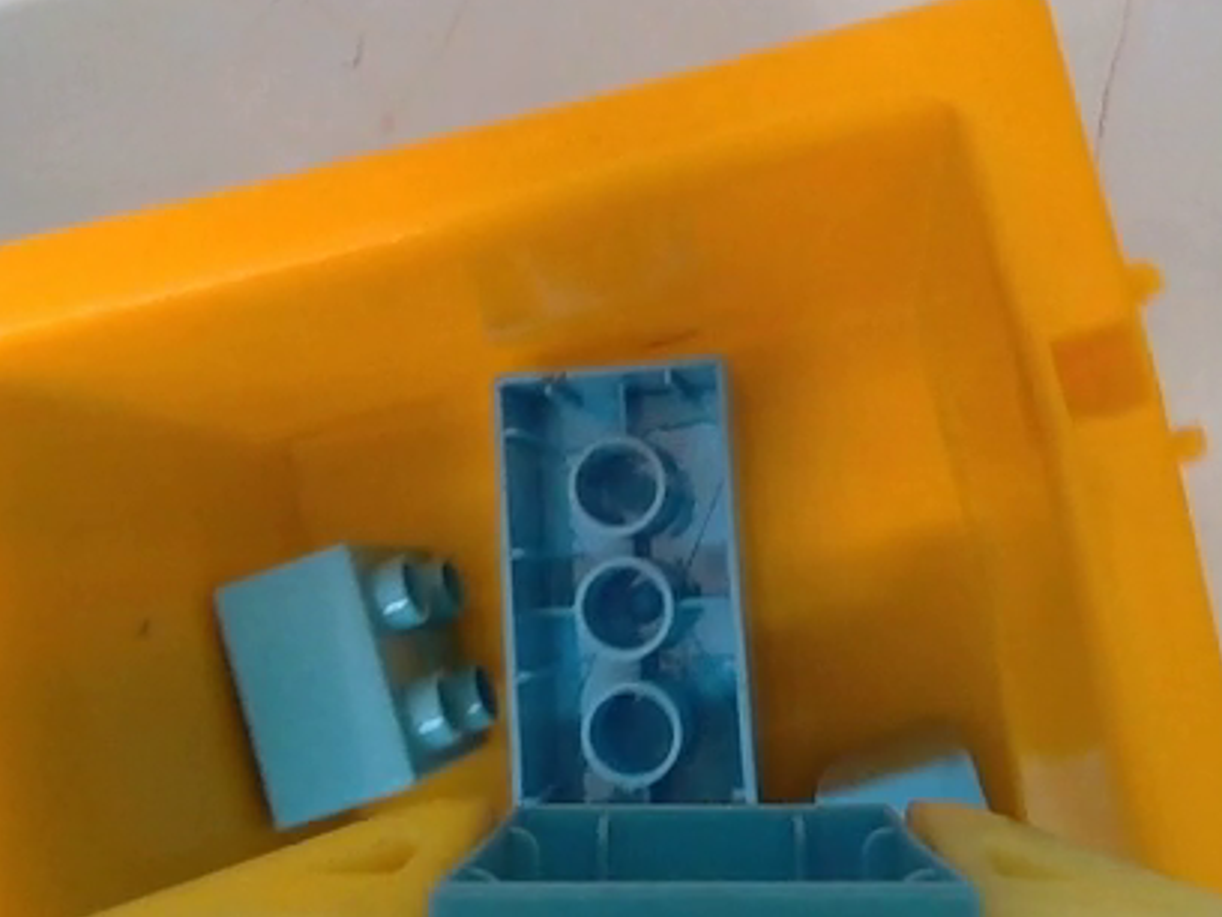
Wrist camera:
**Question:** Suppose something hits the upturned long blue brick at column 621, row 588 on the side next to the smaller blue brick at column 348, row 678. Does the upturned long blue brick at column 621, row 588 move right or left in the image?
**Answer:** Right

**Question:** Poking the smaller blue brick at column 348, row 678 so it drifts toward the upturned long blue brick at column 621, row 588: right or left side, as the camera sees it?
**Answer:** Left

